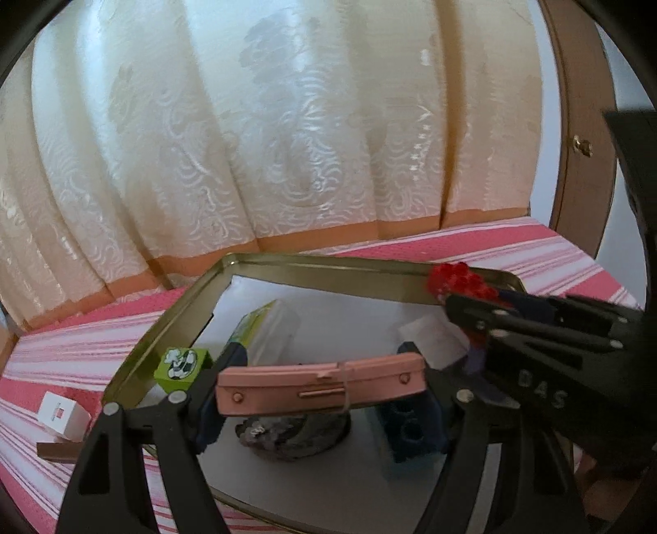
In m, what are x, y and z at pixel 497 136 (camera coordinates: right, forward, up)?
(0.269, 0.265, 0.220)

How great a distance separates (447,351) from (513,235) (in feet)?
1.036

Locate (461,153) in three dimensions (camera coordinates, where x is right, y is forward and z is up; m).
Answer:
(0.190, 0.271, 0.172)

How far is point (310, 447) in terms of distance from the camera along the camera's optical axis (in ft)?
0.363

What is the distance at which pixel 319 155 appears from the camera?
0.824ft

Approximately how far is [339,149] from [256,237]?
0.147 meters

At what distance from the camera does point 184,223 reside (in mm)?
258

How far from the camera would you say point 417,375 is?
80 mm

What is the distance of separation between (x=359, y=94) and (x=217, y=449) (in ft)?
1.195

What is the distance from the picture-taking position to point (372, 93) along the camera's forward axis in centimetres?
23.0

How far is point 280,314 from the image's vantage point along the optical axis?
0.172 meters

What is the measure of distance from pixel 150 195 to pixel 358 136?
0.252 metres

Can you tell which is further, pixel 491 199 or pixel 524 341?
pixel 491 199

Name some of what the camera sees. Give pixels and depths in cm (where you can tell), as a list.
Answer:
- green printed cube (180,367): 15.0 cm
- small white box (61,415)
- green-and-clear box (263,333)
- blue block (410,427): 9.9 cm

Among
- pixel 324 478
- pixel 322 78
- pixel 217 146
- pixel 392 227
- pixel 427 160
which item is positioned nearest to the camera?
pixel 324 478

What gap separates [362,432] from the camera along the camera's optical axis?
137 millimetres

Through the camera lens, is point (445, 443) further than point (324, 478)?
No

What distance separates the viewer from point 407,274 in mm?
209
